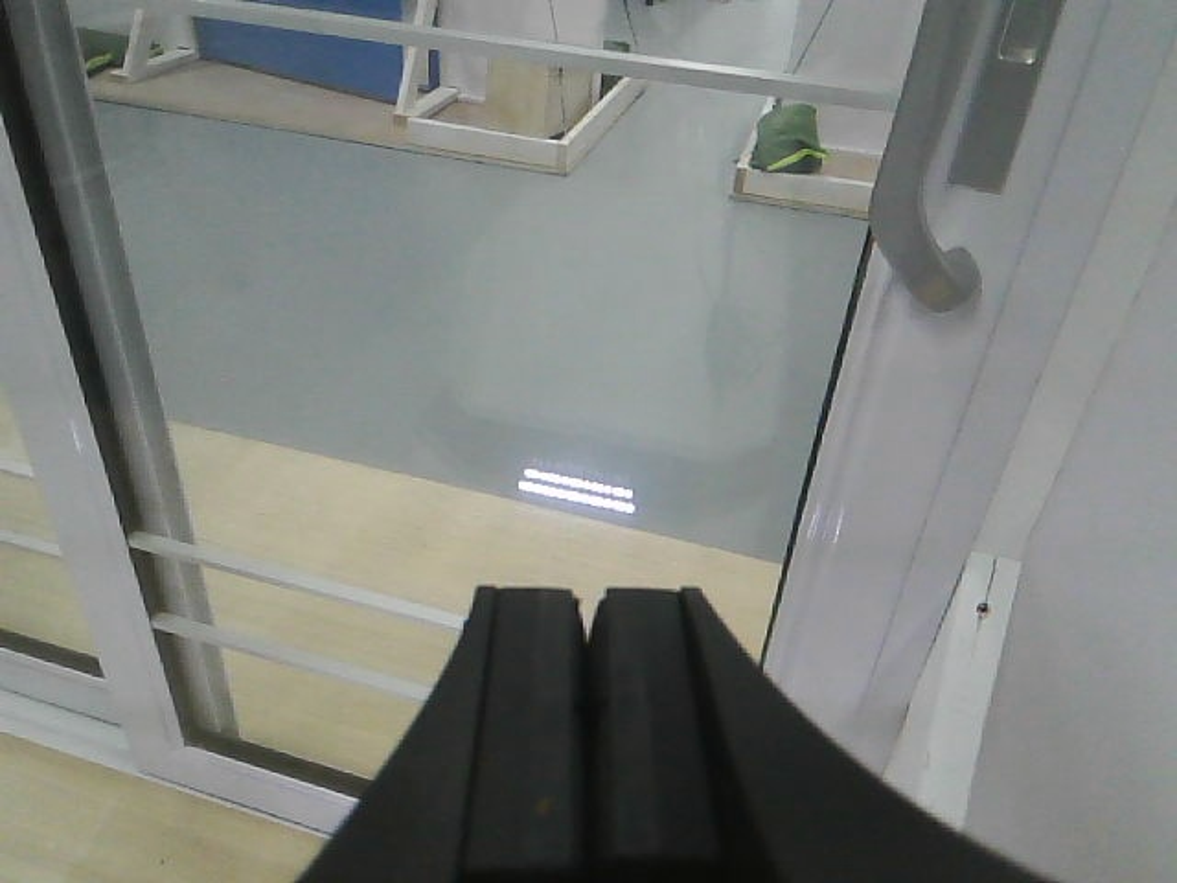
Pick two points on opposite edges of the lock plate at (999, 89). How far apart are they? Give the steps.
Real size ≈ 2.7 cm
Edges: (977, 82), (1031, 100)
Apparent size = √((1031 - 977)² + (100 - 82)²) = 57 px
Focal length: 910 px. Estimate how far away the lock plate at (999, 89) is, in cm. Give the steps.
Distance from the camera = focal length × real size / apparent size = 910 × 2.7 / 57 = 43.1 cm
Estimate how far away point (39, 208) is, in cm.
67.5
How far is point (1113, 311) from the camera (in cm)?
48.8
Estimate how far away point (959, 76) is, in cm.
40.3
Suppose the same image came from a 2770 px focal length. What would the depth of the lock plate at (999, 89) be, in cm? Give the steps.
Distance from the camera = focal length × real size / apparent size = 2770 × 2.7 / 57 = 131.2 cm
